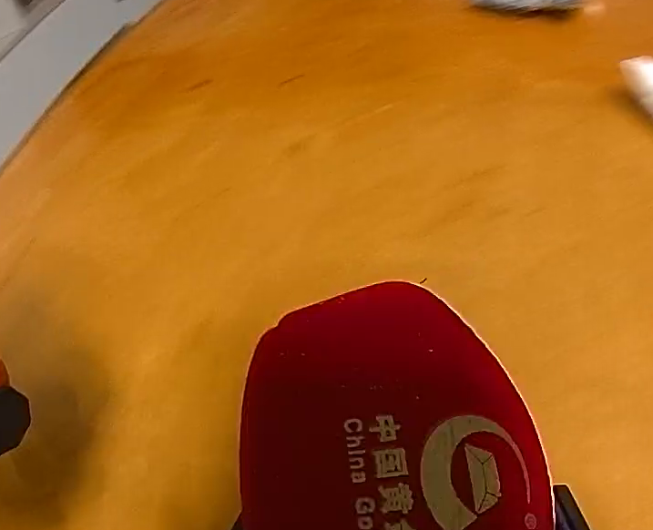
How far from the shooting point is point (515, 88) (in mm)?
276

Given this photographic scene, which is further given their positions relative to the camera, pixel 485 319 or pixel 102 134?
pixel 102 134

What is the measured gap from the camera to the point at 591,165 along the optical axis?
0.751 feet

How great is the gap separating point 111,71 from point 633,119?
403 millimetres

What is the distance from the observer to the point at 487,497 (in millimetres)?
82

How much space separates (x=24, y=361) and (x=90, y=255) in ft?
0.218

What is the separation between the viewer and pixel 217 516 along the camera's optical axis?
0.175m

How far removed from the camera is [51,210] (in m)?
0.329

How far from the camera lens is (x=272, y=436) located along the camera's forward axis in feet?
0.308

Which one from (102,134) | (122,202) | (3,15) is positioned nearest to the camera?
(122,202)

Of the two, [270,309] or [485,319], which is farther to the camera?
[270,309]

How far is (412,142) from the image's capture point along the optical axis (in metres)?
0.266

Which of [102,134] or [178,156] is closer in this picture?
[178,156]

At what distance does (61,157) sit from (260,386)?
0.342 meters

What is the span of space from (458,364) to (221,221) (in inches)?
7.54

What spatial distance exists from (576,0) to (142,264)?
11.79 inches

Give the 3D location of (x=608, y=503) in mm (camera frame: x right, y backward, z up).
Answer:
(84, -141, -70)

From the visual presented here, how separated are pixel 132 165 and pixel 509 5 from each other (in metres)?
0.254

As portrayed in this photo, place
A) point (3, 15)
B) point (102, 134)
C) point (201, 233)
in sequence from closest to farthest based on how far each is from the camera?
1. point (201, 233)
2. point (102, 134)
3. point (3, 15)

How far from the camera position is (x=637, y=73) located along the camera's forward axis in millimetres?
234

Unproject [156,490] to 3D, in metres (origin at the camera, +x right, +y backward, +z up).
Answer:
(-0.065, -0.187, -0.079)

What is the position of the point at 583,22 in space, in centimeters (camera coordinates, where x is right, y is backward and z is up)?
(15.5, -31.0, 16.3)

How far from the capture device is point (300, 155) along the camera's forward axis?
0.282 meters
